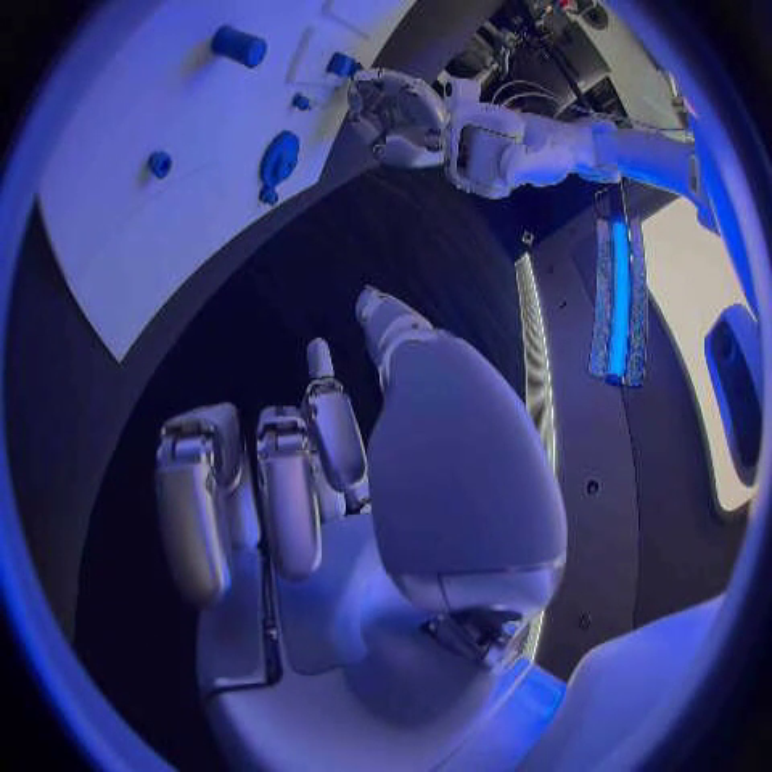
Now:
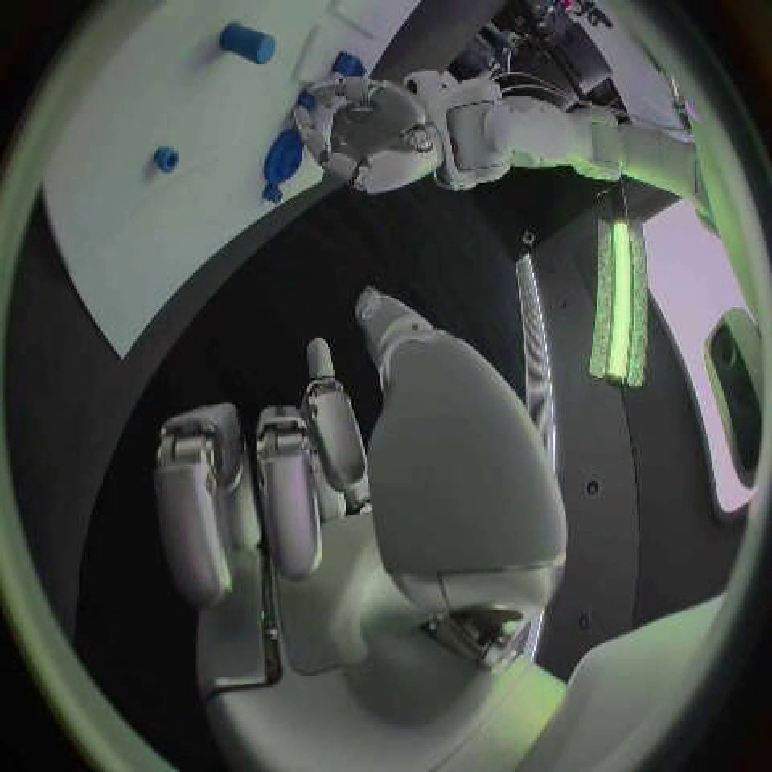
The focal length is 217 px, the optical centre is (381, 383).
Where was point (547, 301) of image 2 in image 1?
[547, 303]
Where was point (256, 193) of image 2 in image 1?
[252, 195]
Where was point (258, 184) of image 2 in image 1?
[254, 186]
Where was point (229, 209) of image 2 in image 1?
[226, 211]
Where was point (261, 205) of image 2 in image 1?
[257, 207]
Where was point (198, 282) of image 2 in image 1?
[197, 283]
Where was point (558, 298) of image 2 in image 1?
[558, 298]
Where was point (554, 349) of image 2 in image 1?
[553, 350]
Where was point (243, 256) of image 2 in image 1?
[241, 257]
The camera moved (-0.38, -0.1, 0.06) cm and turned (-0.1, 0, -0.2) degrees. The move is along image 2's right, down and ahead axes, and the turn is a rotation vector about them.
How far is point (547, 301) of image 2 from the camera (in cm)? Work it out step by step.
Match in image 1: (547, 303)
Lens distortion: too large to triangulate
Depth by eye ≈ 193.7 cm
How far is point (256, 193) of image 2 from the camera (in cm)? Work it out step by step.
Match in image 1: (252, 195)
Lens distortion: too large to triangulate
Depth by eye ≈ 20.4 cm
